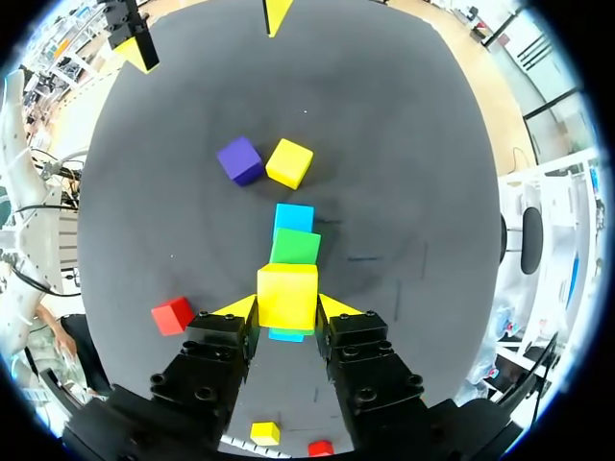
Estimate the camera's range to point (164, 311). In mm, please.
152 millimetres or so.
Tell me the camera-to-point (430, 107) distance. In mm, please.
It's about 198 millimetres away.
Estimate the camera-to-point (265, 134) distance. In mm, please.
Roughly 192 millimetres.
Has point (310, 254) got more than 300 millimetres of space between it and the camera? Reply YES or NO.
NO
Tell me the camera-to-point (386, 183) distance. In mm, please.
192 millimetres, roughly.
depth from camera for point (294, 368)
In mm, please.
182 millimetres.
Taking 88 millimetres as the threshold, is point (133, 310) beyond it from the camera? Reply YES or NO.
YES
